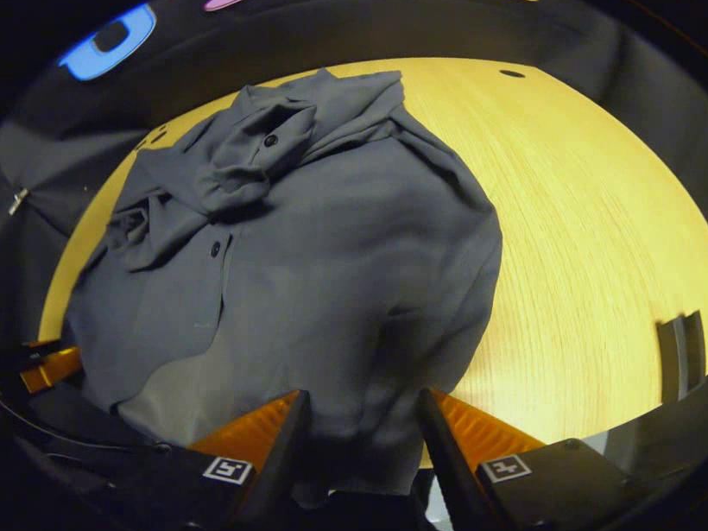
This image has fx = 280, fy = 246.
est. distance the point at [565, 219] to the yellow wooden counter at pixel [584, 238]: 0.023 m.
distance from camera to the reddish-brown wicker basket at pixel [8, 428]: Not in the image.
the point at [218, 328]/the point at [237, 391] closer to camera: The point at [237, 391].
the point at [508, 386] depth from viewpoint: 0.122 m.
